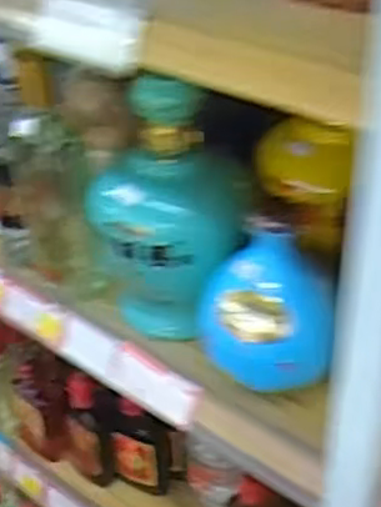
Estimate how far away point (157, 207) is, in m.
0.593
